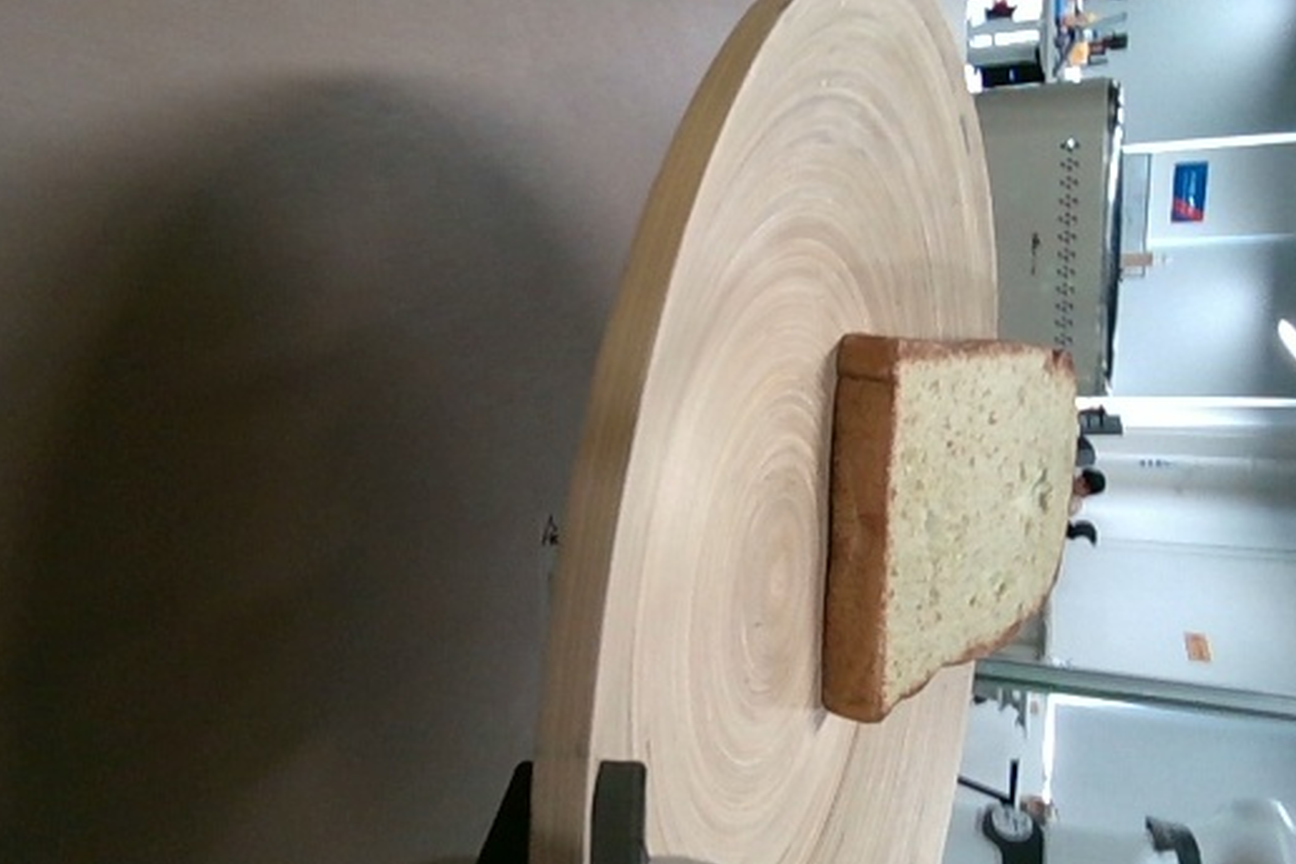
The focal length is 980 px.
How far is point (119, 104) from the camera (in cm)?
16.3
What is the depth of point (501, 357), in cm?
27.9
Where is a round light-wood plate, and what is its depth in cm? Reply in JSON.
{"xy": [817, 207], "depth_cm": 23.2}
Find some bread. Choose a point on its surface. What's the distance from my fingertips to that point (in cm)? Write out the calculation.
Where the fingertips would meet: at (577, 818), depth ≈ 16.4 cm
Bread: at (950, 433), depth ≈ 29.6 cm
Ahead = object depth - fingertip depth = 29.6 - 16.4 = 13.2 cm
Right of the fingertips ≈ 10.5 cm
Down from the fingertips ≈ -6.7 cm
Distance = √(ahead² + right² + down²) = √(13.2² + 10.5² + (-6.7)²) = 18.1 cm
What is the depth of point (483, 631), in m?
0.275
